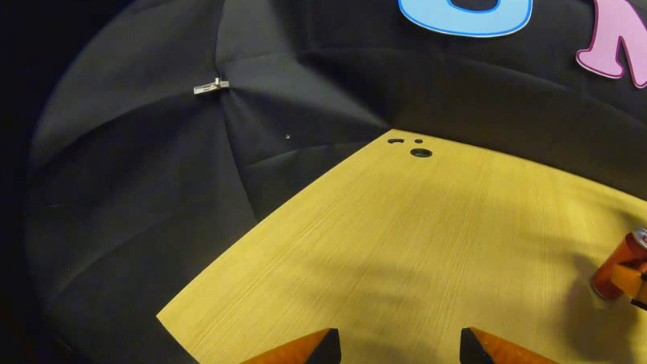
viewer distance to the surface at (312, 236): 0.37 metres.
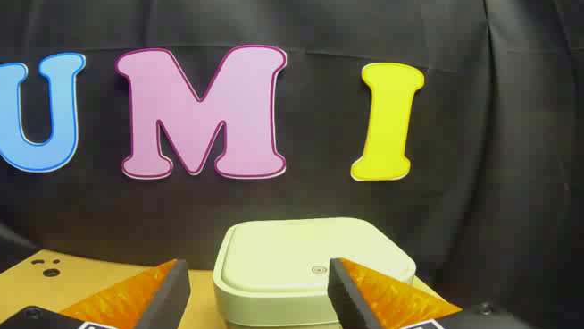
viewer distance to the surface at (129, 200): 0.58 metres.
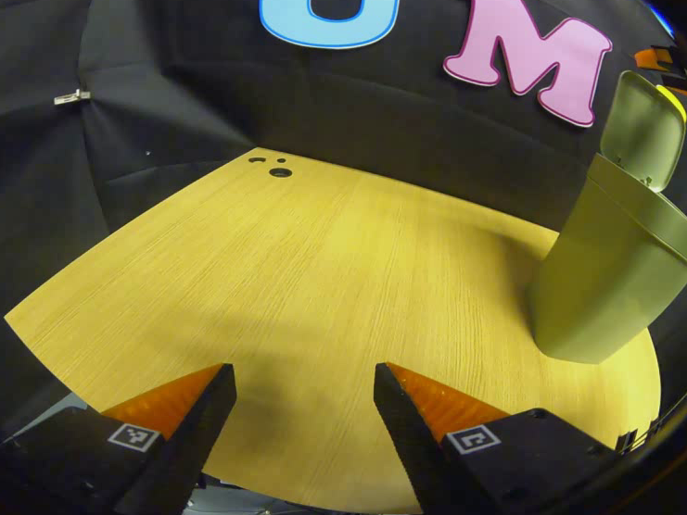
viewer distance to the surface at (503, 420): 0.08 metres.
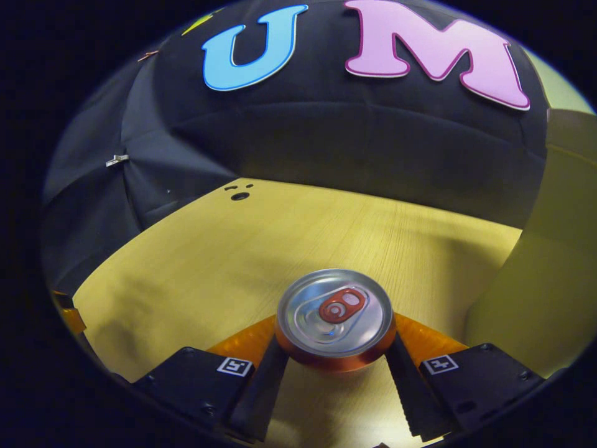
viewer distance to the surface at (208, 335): 0.20 metres.
